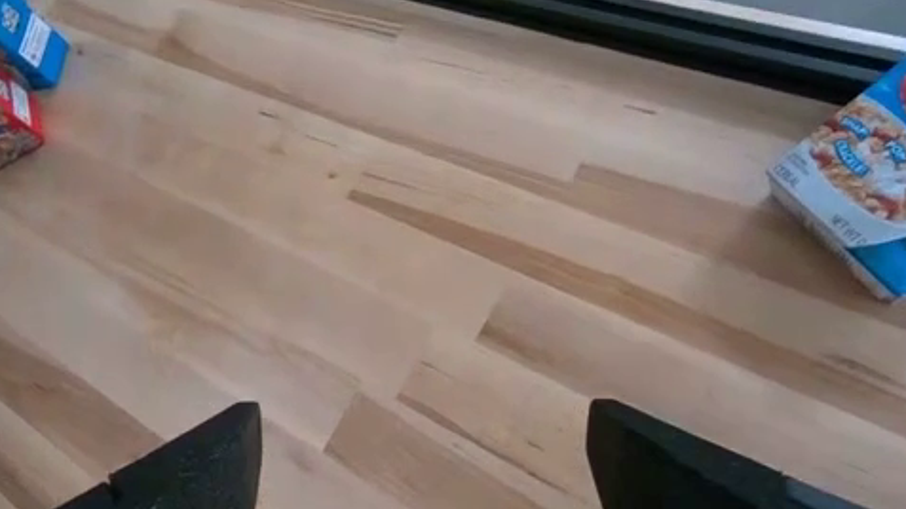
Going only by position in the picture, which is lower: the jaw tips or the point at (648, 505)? In the picture, the point at (648, 505) appears lower than the jaw tips.
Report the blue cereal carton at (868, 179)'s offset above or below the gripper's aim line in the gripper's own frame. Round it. It's 2cm up.
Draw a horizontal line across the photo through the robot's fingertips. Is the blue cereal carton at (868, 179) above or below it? In the photo, the blue cereal carton at (868, 179) is above the robot's fingertips.
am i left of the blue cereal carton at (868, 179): yes
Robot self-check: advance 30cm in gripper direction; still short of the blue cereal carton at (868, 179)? no
